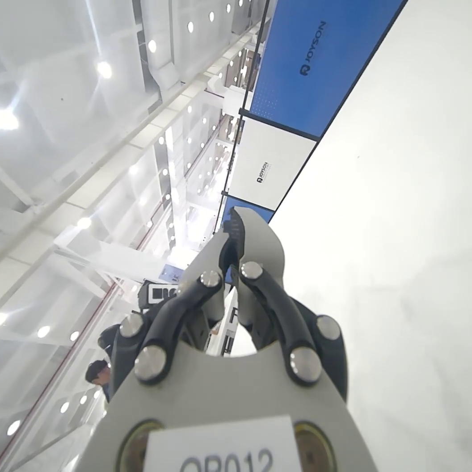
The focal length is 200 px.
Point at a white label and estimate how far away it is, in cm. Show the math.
Location: (252, 444)
Edges: (147, 444), (295, 444)
Apparent size = 295 - 147 = 148 px
Physical size ≈ 3.4 cm
Distance from the camera = focal length * physical size / apparent size = 200 * 3.4 / 148 = 4.6 cm
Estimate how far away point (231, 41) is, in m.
7.296
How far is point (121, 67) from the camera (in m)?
4.265
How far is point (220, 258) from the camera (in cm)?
10.2
